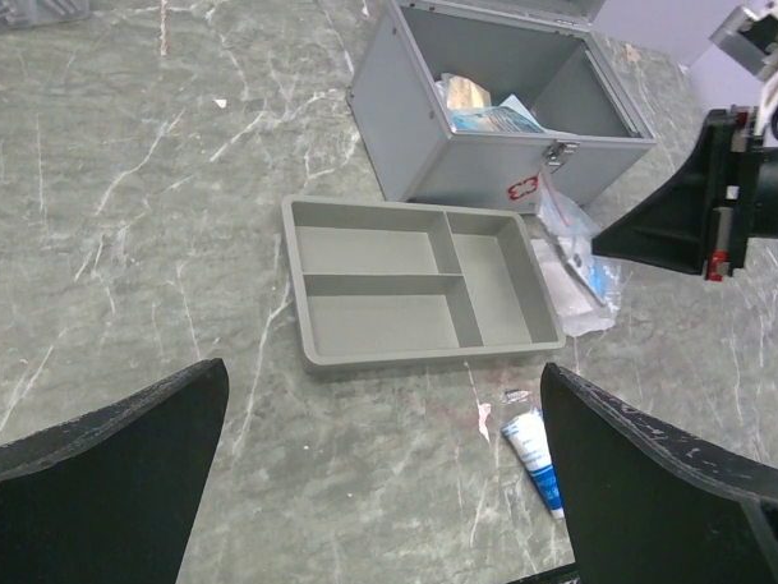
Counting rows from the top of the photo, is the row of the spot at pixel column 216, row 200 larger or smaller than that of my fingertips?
Smaller.
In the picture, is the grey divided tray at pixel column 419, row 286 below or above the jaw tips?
Above.
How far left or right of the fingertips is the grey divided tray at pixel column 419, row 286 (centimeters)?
Right: 1.7 centimeters.
